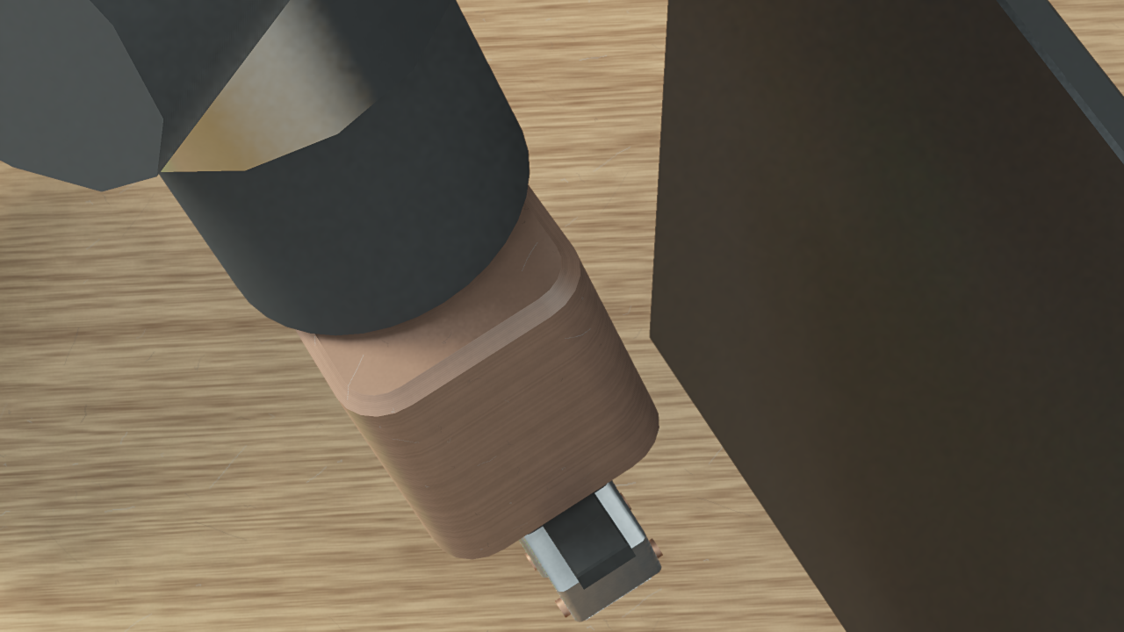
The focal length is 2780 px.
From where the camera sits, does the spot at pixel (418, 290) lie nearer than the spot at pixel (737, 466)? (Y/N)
Y
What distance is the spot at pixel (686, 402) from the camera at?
0.970 metres
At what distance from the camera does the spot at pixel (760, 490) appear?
0.794 metres
